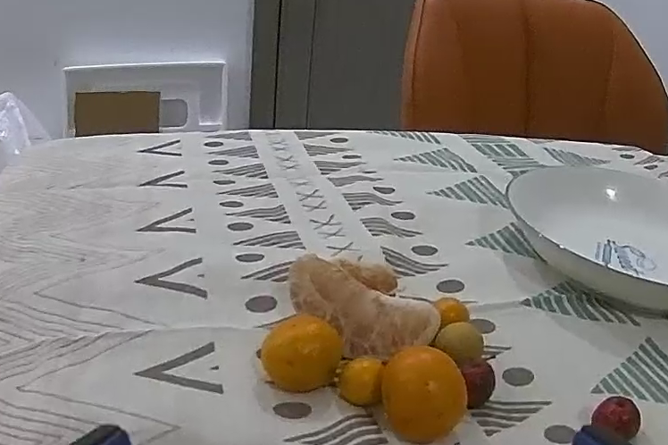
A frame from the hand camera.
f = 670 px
Query: After a 90-degree clockwise rotation of the image, is the small orange fruit near [299, 352] positioned above or below the large orange near [423, 388]?
Result: above
Query: Which side of the small orange fruit near [299, 352], right or left in the camera view, faces away from the large orange near [423, 388]?
Result: left
Query: Suppose the picture is rotated 270 degrees clockwise. Is the white plate near [652, 247] then in the top or bottom half?
Result: top
